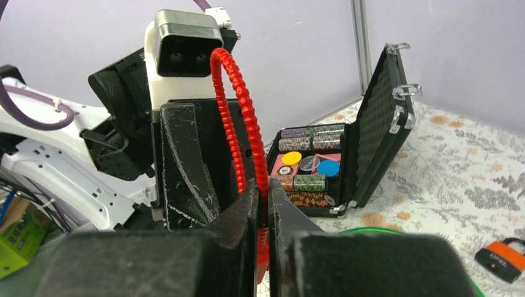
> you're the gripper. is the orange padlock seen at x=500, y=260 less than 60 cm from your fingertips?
Yes
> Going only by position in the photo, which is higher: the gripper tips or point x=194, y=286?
The gripper tips
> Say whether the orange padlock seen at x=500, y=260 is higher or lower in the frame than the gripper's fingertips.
Lower
